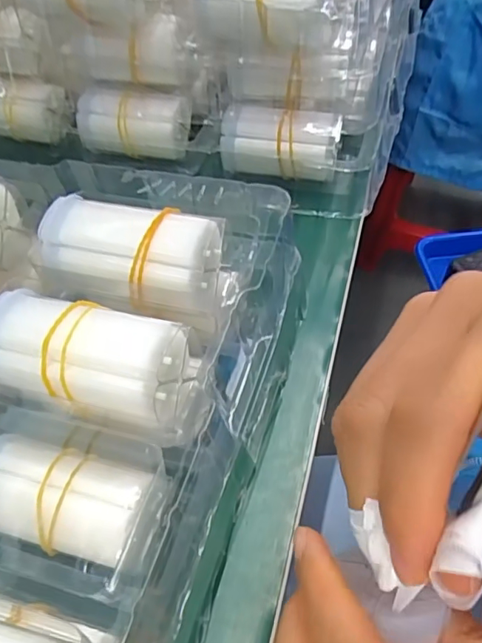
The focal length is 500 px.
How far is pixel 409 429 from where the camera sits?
10.8cm

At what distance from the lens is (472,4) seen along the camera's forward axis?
90.0cm

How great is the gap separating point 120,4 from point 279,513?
0.893 ft

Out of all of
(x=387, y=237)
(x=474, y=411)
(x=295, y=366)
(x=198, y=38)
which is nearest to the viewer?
(x=474, y=411)

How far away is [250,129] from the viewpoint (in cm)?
31.3

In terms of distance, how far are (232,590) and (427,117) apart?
1002 mm

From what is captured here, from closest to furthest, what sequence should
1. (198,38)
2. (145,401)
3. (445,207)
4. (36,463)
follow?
(145,401) < (36,463) < (198,38) < (445,207)

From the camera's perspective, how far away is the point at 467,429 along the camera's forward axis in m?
0.103

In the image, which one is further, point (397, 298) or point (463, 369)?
point (397, 298)

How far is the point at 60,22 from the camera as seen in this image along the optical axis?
1.017 feet

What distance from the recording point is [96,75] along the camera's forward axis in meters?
0.337

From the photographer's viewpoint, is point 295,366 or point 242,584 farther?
point 295,366

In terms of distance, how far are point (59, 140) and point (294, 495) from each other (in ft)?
0.941

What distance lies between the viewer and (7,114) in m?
0.351

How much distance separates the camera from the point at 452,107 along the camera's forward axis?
96.9 cm

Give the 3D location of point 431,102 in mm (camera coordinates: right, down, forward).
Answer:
(341, -379, 979)

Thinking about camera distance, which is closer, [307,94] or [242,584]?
[242,584]

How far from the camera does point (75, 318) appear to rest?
0.165m

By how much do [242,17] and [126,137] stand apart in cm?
10.4

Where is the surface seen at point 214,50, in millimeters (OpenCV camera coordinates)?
(-14, -142, 301)

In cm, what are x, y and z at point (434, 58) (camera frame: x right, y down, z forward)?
(32.8, -43.3, 94.1)

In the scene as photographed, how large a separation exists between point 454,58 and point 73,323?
971 mm
